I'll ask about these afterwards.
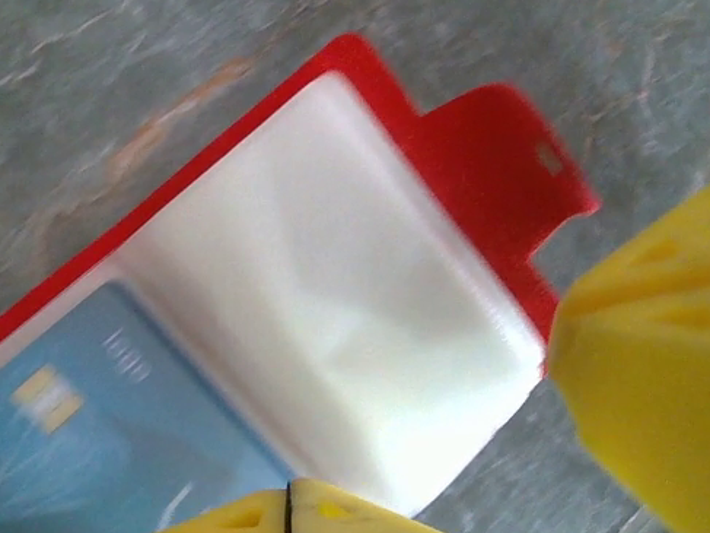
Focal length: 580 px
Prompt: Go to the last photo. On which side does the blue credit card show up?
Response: left

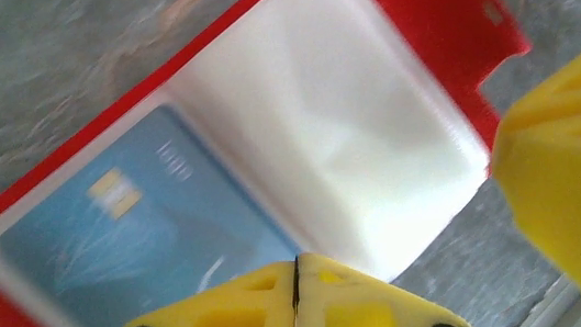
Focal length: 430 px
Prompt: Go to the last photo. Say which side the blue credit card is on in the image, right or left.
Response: left

